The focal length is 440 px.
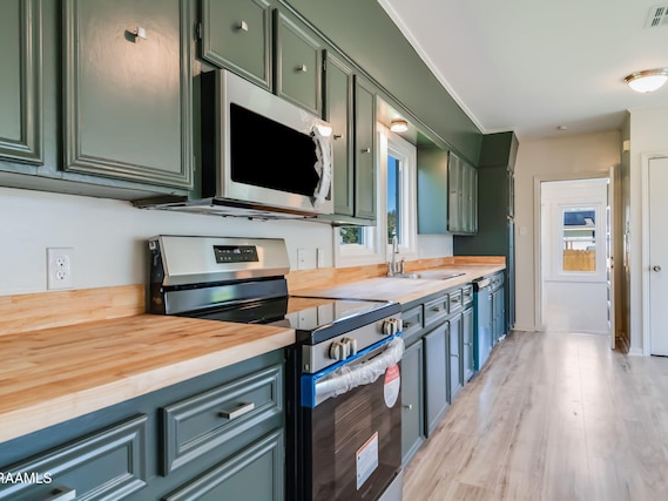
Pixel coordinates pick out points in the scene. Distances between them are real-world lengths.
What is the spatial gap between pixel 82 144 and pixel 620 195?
5.78 m

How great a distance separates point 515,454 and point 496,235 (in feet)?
11.2

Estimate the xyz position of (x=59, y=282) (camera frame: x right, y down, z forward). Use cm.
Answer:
(-80, 9, 125)

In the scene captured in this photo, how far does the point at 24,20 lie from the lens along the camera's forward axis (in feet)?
3.00

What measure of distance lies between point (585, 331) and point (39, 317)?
6.13 meters

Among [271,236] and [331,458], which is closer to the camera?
[331,458]

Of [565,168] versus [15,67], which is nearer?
[15,67]

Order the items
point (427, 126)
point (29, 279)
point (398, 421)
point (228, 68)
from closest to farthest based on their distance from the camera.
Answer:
point (29, 279)
point (228, 68)
point (398, 421)
point (427, 126)

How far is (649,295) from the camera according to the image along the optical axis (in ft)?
14.8

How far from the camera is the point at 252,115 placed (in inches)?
59.6

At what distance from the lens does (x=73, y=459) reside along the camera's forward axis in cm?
71

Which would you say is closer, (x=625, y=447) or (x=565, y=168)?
(x=625, y=447)

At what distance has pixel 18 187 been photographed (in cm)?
115

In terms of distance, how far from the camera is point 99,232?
4.49 ft

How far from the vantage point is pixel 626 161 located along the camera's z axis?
190 inches

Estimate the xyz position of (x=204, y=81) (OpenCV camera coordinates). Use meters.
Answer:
(-0.41, -0.53, 1.37)

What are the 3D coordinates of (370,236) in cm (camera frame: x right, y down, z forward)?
(28, -11, 343)

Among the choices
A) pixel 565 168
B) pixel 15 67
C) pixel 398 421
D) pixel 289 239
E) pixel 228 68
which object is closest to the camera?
pixel 15 67

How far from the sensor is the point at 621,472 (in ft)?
7.16

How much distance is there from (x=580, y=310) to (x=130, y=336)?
306 inches

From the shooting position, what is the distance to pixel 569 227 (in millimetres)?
8456

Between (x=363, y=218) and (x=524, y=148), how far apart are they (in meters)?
4.32

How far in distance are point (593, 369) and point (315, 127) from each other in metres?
3.61
